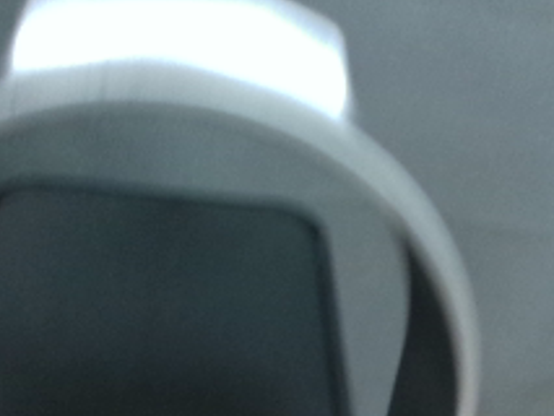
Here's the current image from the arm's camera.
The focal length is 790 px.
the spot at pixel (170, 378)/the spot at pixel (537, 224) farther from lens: the spot at pixel (537, 224)
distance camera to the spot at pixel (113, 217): 28 cm
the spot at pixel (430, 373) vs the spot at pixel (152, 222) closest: the spot at pixel (430, 373)
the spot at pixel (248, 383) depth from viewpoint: 23 cm
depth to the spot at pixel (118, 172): 44 cm
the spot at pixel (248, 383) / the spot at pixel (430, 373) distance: 9 cm
